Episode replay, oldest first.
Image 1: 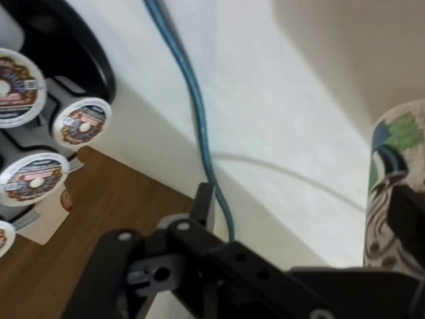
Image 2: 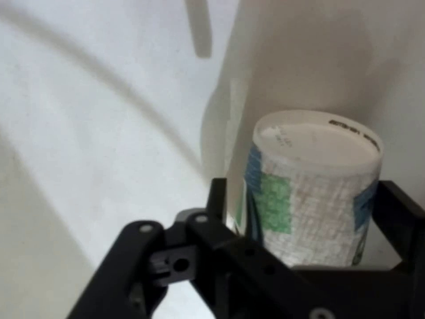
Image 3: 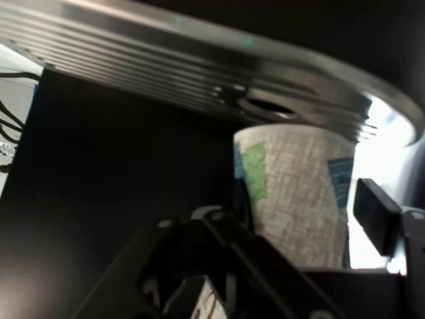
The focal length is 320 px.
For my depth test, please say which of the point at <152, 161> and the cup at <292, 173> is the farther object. The point at <152, 161> sits farther back.
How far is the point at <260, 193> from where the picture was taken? The depth is 0.147 meters.
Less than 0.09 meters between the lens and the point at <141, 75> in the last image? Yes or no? No.
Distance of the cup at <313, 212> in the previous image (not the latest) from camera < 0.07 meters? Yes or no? No.
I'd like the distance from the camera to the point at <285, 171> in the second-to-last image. 0.130 meters or so.
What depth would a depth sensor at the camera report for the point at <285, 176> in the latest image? Close to 0.143 meters.
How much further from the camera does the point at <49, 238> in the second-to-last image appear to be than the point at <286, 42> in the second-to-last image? Roughly 0.104 meters.
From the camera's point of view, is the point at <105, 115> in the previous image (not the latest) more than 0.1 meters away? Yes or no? Yes.
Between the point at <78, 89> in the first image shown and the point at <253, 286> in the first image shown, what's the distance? Straight line: 0.247 meters.
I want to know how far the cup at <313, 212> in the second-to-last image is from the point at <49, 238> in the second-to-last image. It comes to 0.210 meters.
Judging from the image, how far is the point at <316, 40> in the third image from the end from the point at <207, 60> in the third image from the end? About 0.086 meters, straight-line.
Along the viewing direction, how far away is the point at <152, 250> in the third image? Approximately 0.102 meters.
